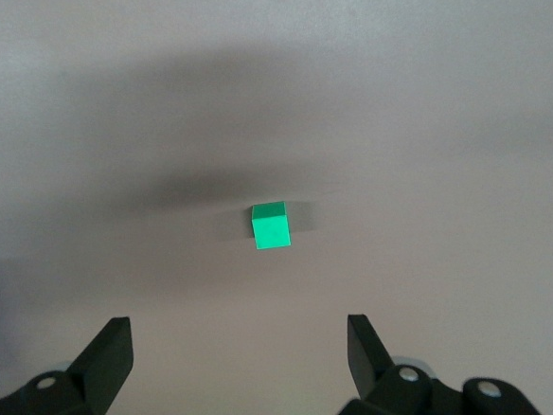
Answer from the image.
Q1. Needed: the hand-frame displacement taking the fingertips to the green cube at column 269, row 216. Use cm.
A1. right by 1.8 cm, up by 0.8 cm, forward by 20.9 cm

